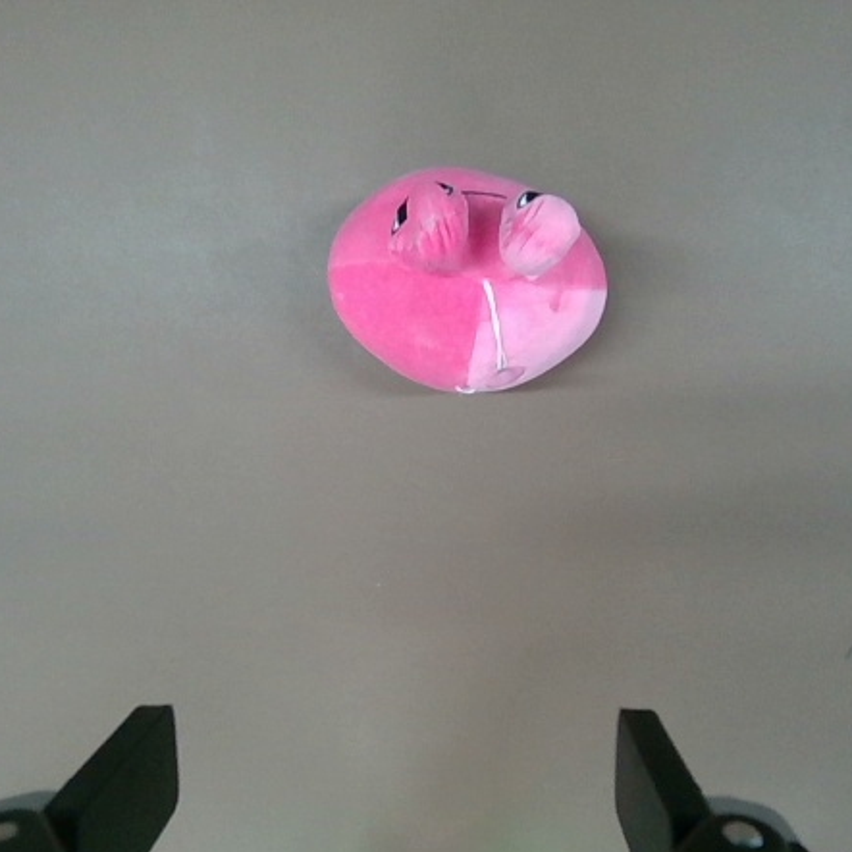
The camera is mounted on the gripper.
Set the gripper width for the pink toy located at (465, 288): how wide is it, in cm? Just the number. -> 18.8
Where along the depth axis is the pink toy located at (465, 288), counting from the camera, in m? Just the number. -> 0.454
